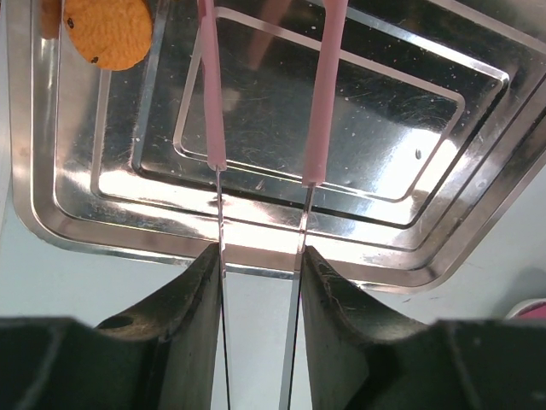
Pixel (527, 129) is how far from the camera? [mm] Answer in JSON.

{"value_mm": 267}

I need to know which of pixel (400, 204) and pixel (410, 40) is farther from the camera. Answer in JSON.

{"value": "pixel (400, 204)"}

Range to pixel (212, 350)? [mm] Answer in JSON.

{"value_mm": 109}

